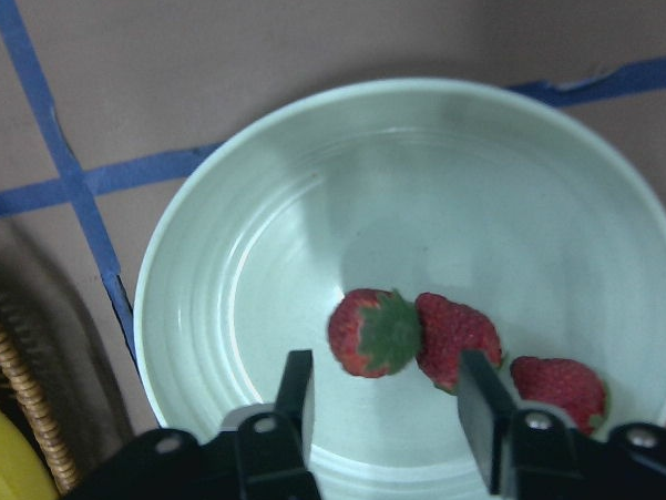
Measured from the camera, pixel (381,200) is 18.3 cm away.
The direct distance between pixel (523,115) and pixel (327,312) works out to 10.1 cm.
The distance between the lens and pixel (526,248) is 18.4 cm.
